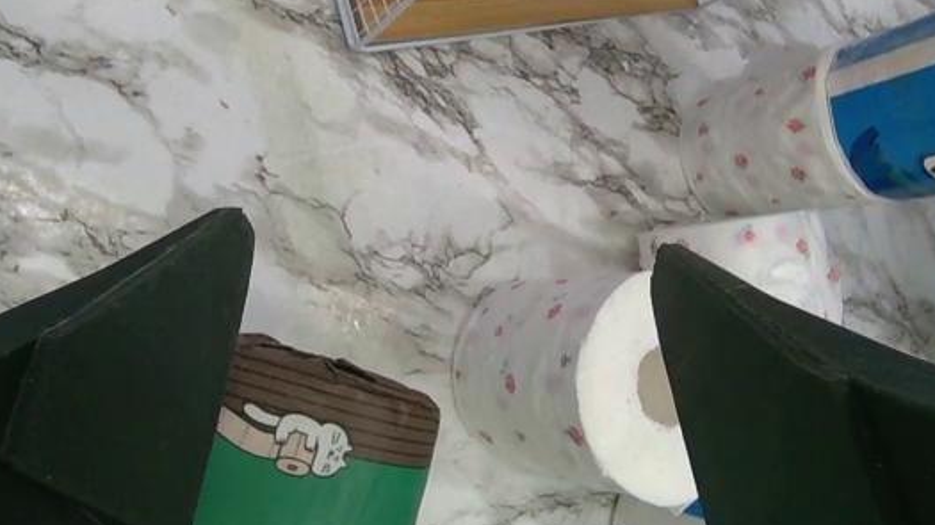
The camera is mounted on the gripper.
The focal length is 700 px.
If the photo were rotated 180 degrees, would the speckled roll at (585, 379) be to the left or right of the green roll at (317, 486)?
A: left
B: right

A

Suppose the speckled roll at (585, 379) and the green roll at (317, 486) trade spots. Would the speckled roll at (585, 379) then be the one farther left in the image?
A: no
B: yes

B

